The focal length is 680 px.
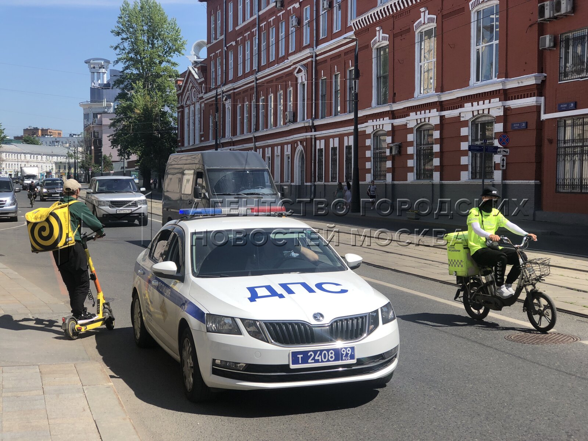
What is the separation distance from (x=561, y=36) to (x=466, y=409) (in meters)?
21.9

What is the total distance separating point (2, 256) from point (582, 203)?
1808 centimetres

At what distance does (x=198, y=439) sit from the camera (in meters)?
4.51

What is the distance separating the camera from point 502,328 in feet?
26.0

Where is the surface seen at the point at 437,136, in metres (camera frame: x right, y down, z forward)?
(6.44, -3.76, 30.55)

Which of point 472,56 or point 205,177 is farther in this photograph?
point 472,56

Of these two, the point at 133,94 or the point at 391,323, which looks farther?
the point at 133,94

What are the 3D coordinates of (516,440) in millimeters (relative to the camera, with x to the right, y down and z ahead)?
(1437, 1423, 4383)

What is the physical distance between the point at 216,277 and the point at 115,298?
15.9 ft

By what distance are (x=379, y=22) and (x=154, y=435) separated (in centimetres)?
3348

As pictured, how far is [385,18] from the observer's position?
3481cm

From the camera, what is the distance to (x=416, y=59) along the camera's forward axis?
3231 centimetres

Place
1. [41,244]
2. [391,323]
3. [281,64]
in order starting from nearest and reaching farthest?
[391,323] < [41,244] < [281,64]

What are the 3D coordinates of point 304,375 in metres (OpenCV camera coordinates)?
(0.08, 1.12, 4.93)

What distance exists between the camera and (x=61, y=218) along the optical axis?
23.7 ft

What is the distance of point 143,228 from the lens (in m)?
24.0

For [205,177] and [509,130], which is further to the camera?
[509,130]

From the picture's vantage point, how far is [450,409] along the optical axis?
5.02m

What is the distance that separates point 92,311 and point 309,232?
4027 mm

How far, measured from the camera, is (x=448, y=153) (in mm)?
29859

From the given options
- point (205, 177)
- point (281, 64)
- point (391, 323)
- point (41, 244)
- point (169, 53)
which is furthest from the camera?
point (169, 53)

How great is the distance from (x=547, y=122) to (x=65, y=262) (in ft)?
68.8

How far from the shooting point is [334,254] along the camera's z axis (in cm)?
649
